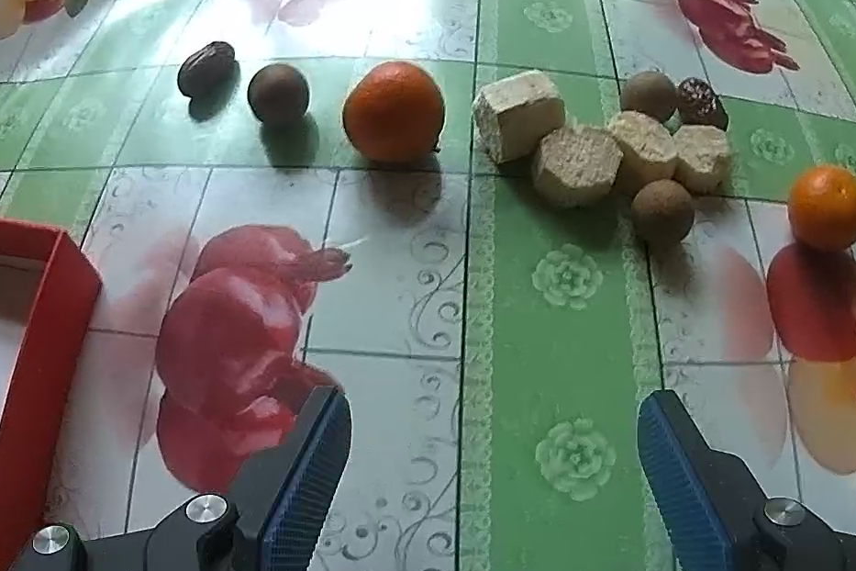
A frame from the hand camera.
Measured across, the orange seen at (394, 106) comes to 3.3 cm.
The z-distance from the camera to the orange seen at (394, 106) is 17.6 cm.
